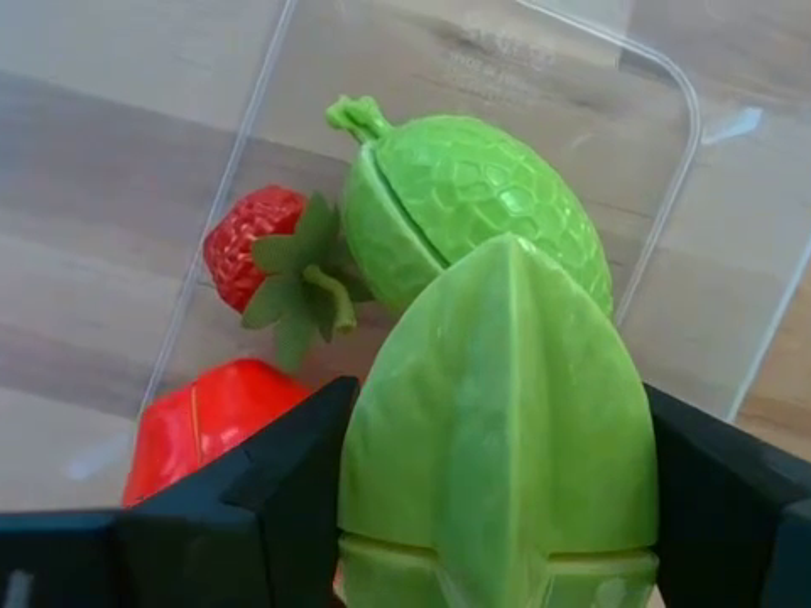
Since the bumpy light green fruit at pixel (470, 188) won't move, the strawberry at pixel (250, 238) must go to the right in the image to meet it.
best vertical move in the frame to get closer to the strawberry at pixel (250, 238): up
